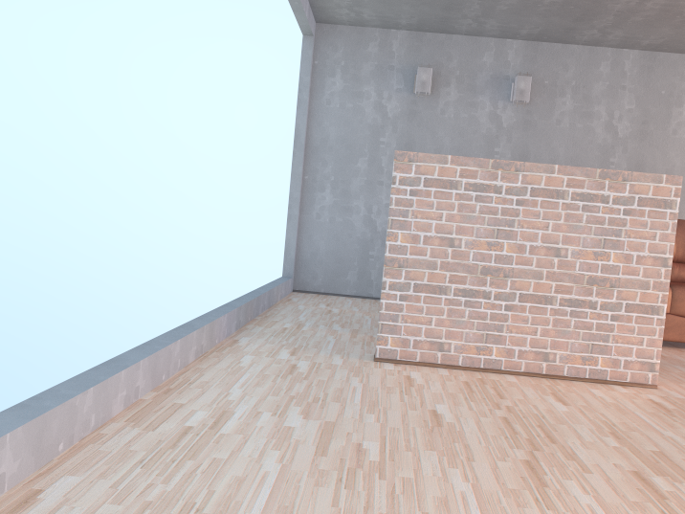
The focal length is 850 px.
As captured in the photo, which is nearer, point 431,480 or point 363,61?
point 431,480

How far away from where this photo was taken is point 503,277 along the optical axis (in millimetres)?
4208

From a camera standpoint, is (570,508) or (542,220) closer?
(570,508)

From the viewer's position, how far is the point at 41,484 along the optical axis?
198 centimetres

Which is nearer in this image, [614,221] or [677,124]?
[614,221]

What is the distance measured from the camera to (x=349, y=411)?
306cm

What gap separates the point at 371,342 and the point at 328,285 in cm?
299

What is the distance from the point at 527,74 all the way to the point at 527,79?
5 centimetres

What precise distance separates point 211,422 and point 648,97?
6.26 metres

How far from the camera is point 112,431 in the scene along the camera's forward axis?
250 cm

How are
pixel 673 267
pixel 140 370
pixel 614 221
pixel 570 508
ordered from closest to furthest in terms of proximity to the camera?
1. pixel 570 508
2. pixel 140 370
3. pixel 614 221
4. pixel 673 267

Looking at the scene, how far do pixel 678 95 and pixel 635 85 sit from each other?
40 cm

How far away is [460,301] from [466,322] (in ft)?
0.36

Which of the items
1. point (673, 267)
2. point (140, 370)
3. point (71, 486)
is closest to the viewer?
point (71, 486)

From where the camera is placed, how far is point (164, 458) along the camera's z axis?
89.4 inches

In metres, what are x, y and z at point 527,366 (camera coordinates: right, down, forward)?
(0.93, 0.55, 4.22)

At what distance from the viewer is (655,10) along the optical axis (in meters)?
6.40

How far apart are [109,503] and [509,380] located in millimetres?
2532

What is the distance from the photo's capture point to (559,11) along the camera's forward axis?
6.68 meters

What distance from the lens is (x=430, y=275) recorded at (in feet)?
13.9

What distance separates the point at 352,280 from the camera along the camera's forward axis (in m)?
7.91

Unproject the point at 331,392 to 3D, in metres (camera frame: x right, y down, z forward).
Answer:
(-0.04, 0.54, 3.36)

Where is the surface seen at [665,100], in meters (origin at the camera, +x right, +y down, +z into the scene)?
(2.92, -1.41, 7.71)
